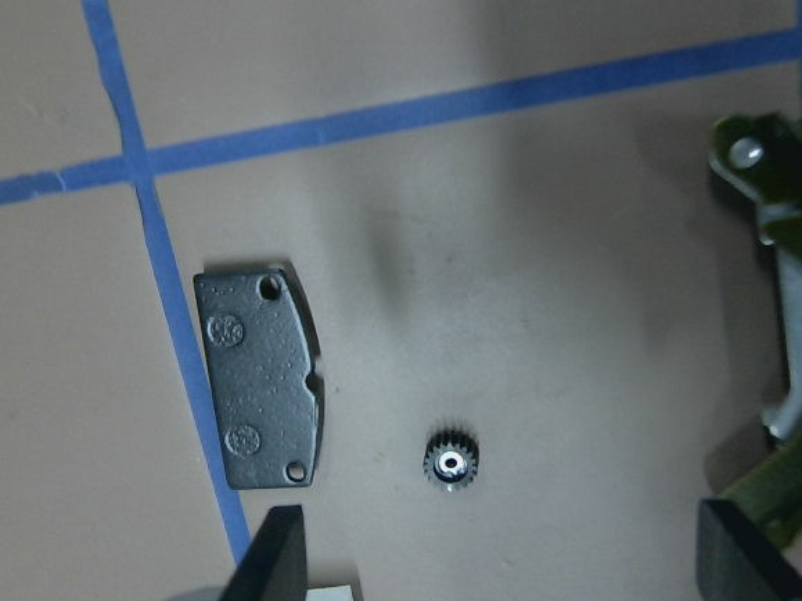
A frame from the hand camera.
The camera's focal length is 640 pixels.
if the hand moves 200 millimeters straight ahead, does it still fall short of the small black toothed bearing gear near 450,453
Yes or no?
No.

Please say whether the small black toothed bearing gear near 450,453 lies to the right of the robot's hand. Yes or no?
No.

